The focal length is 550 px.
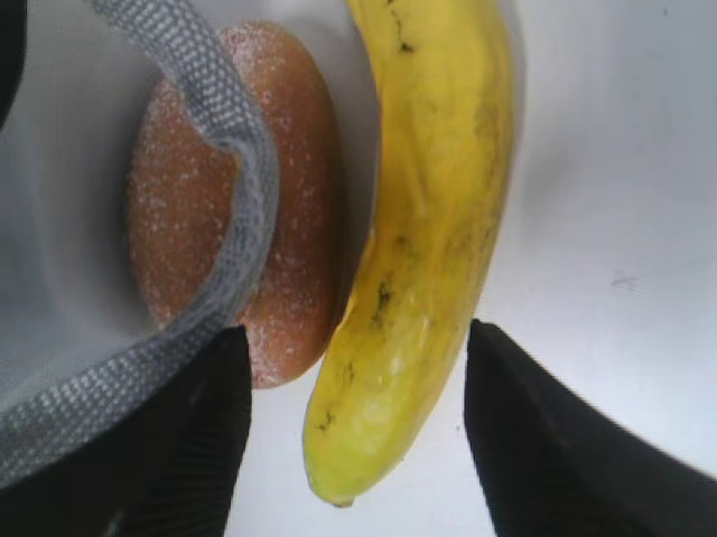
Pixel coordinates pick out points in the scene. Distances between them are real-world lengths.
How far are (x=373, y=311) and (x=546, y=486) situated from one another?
0.092m

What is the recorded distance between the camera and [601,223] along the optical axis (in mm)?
168

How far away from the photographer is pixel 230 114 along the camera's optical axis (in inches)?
5.83

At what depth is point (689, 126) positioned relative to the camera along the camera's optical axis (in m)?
0.156

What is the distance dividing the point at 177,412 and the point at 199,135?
0.303 feet

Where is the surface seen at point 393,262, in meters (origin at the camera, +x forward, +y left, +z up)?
(0.158, -0.009, -0.004)

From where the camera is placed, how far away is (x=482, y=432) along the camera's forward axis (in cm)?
10.6

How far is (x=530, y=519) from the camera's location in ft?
0.268

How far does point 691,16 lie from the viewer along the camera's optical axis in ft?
0.505

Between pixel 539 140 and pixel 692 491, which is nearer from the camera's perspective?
pixel 692 491

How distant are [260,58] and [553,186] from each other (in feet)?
0.319

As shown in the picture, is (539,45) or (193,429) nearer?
(193,429)

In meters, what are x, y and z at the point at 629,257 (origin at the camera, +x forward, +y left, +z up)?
(0.165, -0.080, -0.003)

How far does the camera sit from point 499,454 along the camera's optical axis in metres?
0.097

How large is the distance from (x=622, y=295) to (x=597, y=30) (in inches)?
3.13

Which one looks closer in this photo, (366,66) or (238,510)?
(366,66)

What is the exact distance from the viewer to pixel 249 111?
14.8 centimetres

